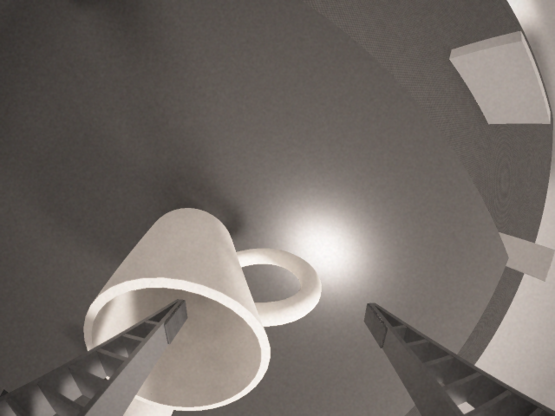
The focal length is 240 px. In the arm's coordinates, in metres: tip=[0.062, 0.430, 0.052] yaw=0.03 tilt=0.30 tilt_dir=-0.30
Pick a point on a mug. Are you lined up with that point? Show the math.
Mug: pixel (212, 329)
Spot straight below the gripper: (273, 311)
Gap right in the image ≈ -0.028 m
Gap up in the image ≈ -0.029 m
Image right, in the arm's axes = (cos(yaw), sin(yaw)) = (cos(0.03), sin(0.03)) = (1.000, 0.030)
Image up, in the arm's axes = (-sin(yaw), cos(yaw)) = (-0.030, 1.000)
Move = gap right × image right + gap up × image up = -0.028 × (1.000, 0.030) + (-0.029) × (-0.030, 1.000) = (-0.027, -0.030) m
Goal = tip + move = (0.062, 0.430) + (-0.027, -0.030) = (0.035, 0.400) m
Distance to move = √((-0.027)² + (-0.030)²) = 0.040 m
Lined up (within 0.02 m)? 0.040 ≥ 0.02, so no
